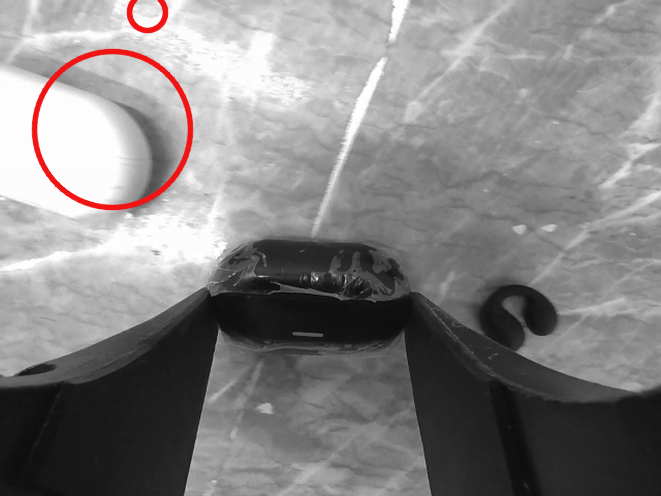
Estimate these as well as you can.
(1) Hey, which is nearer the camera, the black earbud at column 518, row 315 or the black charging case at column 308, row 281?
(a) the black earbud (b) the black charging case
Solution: b
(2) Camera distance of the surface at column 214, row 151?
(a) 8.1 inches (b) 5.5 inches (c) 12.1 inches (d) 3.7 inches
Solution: b
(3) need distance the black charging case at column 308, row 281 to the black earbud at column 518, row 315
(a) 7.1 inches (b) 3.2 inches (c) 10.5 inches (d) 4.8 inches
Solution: b
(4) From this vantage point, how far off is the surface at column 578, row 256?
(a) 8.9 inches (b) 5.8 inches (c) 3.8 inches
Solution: b
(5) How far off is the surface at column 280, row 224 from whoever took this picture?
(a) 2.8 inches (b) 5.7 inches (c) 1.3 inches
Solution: b
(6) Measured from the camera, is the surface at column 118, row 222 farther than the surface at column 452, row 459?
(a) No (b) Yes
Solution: b
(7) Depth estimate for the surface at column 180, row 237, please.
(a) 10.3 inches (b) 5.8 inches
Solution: b
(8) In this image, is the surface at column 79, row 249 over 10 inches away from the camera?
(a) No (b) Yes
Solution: a
